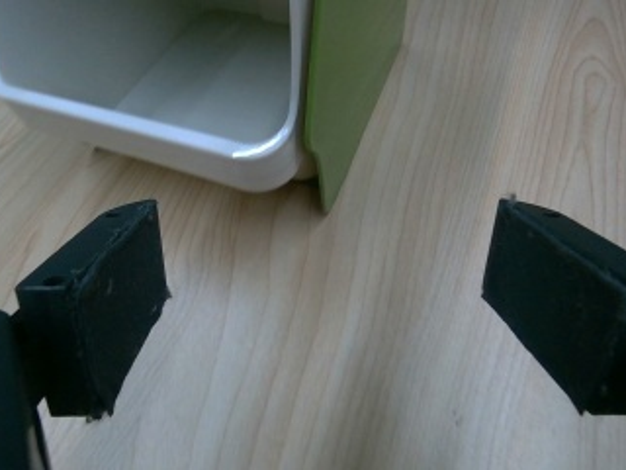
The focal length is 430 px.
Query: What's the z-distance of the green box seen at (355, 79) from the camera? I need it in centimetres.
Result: 18.7 centimetres.
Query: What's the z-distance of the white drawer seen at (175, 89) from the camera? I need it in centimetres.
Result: 24.9 centimetres.
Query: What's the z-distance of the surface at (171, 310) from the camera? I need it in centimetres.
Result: 17.9 centimetres.
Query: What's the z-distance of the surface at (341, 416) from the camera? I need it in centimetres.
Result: 15.4 centimetres.
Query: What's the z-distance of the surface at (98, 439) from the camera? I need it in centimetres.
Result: 15.3 centimetres.
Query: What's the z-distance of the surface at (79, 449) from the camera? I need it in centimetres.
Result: 15.2 centimetres.
